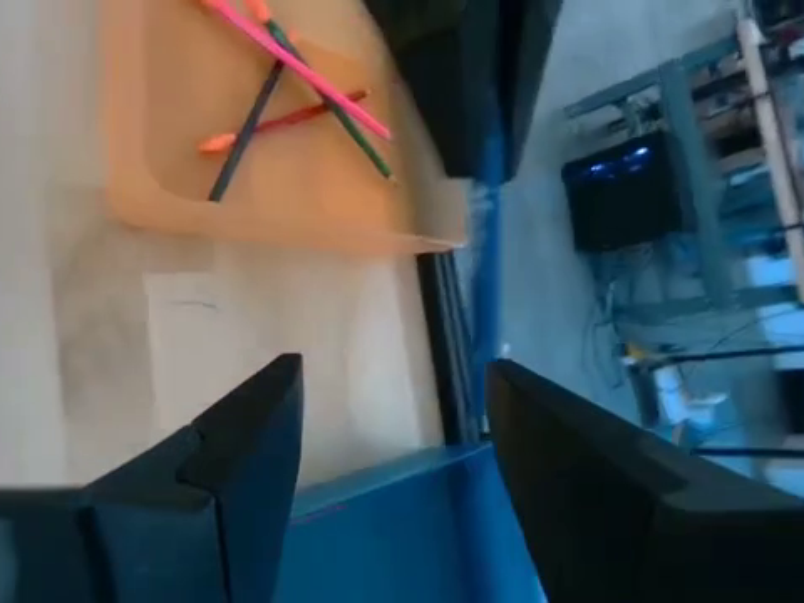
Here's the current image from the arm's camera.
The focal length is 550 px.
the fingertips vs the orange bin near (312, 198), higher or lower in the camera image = lower
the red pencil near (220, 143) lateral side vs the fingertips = left
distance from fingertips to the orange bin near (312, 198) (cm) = 30.5
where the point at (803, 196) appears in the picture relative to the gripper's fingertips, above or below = above
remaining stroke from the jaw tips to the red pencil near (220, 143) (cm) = 26.0
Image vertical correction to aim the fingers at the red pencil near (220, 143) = up
